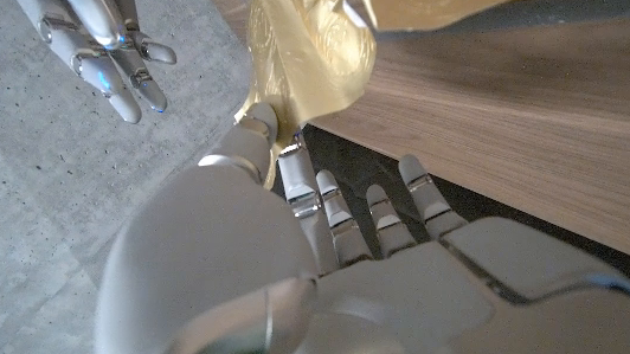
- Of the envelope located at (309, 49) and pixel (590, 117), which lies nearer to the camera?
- Going with the envelope located at (309, 49).
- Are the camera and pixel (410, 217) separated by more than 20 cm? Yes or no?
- yes
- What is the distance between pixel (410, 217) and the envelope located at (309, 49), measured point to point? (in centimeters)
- Looks like 41.9 cm.
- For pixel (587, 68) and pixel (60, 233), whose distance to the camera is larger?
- Pixel (60, 233) is deeper.
